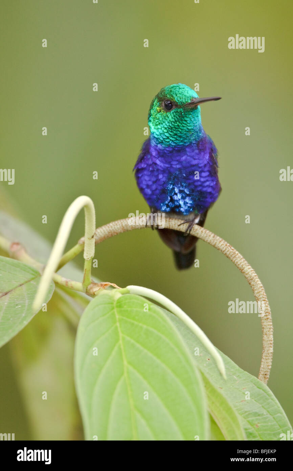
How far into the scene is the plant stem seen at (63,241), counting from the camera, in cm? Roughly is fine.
Roughly 22 cm from the viewpoint.
